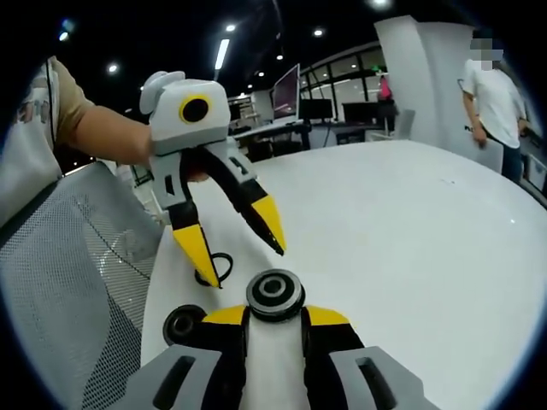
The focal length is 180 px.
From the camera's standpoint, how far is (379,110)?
5.317ft

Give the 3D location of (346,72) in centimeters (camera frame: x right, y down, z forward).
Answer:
(129.6, -264.7, 230.8)

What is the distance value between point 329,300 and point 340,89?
3.751 meters

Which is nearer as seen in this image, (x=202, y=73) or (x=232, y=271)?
(x=232, y=271)

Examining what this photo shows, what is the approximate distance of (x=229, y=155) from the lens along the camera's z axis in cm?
16.1

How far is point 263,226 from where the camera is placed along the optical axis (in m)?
0.145

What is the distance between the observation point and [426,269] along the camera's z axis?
12.1 cm

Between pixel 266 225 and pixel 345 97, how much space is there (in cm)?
361.3

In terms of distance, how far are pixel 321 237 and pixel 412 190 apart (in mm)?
219

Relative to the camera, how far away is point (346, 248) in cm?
17.1

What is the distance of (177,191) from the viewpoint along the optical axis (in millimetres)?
126

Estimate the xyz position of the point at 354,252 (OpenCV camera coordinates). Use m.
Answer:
(0.078, 0.035, 0.165)

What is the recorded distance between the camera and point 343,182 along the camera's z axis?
321 mm

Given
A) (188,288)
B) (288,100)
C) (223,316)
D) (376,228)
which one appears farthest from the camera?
(288,100)

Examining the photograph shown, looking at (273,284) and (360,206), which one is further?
(360,206)

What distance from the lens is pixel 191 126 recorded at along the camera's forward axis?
0.129 m

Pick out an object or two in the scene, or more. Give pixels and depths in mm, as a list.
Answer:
- wheel (275, 295): 116 mm

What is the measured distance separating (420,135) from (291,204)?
1.937 metres
